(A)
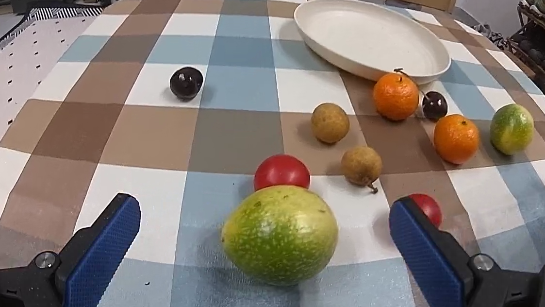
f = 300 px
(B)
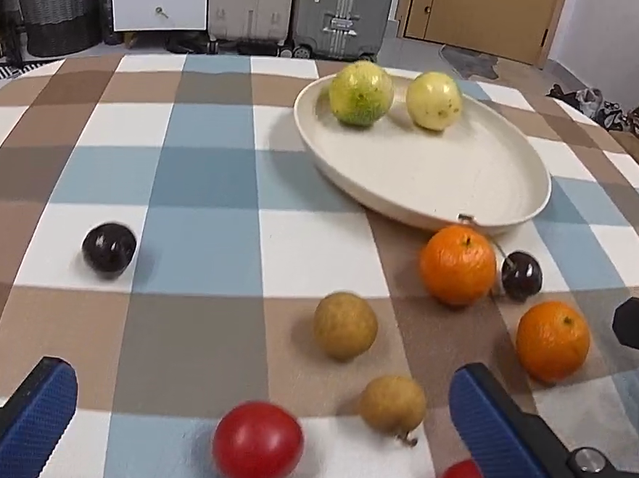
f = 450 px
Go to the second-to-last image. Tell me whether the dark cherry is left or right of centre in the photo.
right
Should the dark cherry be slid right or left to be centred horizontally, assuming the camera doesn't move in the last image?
right
